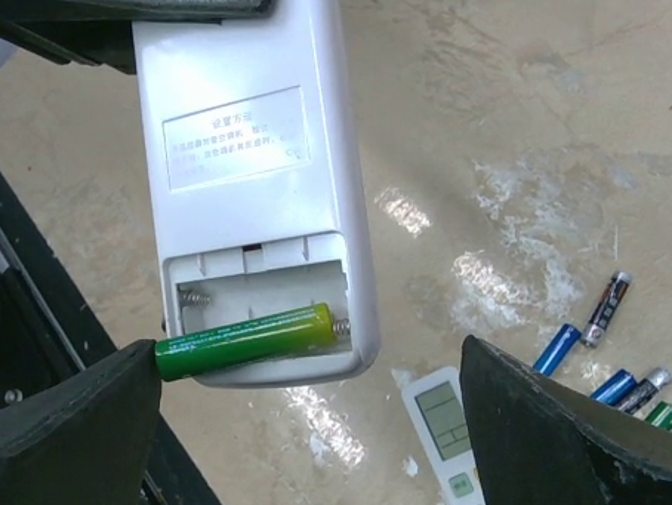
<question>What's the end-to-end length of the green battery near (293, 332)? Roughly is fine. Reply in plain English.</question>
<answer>close to 5cm</answer>
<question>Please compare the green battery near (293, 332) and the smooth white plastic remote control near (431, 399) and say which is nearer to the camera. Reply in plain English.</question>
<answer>It's the green battery.</answer>
